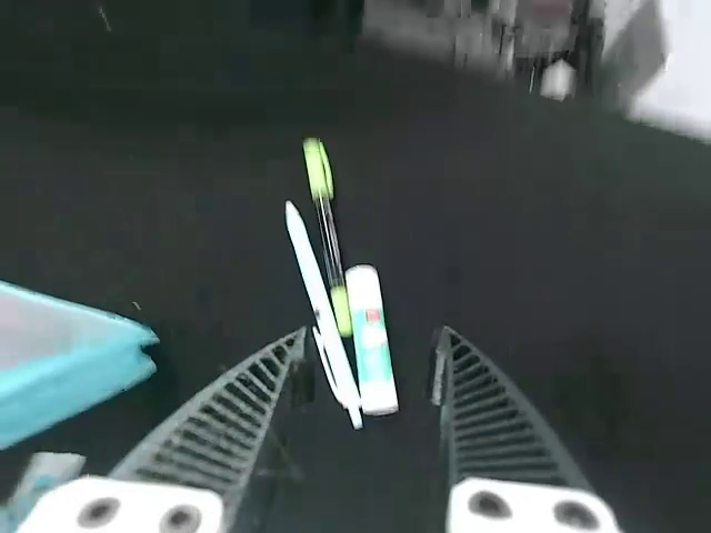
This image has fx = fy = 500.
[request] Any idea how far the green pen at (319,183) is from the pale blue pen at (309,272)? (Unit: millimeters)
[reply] 59 millimeters
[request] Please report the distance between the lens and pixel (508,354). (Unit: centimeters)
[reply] 29.3 centimeters
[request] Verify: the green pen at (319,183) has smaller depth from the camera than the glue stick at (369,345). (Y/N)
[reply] N
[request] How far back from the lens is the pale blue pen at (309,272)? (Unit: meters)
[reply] 0.302 meters
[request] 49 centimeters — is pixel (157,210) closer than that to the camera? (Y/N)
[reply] Y
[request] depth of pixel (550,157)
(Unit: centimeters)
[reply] 34.4 centimeters
